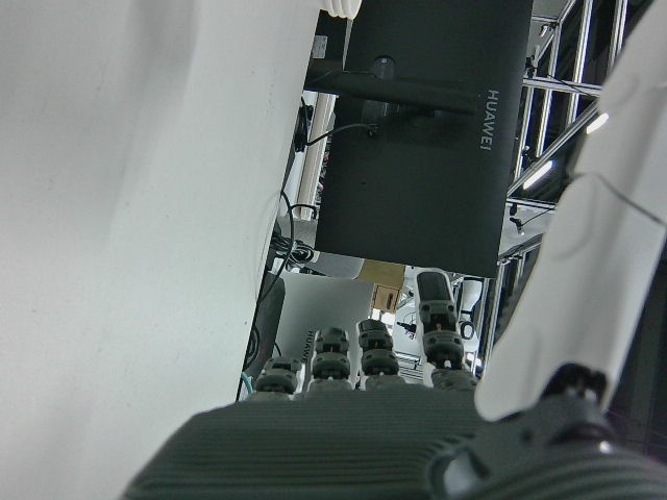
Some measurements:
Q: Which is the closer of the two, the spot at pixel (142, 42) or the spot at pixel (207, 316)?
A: spot at pixel (142, 42)
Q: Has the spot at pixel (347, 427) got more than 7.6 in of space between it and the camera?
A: No
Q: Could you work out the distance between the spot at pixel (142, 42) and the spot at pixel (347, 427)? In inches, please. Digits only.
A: 11.0
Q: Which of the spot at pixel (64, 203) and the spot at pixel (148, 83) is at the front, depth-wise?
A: spot at pixel (64, 203)
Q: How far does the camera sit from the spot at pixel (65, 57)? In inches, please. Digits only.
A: 9.1
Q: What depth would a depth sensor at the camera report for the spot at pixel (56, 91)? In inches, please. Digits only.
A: 9.0
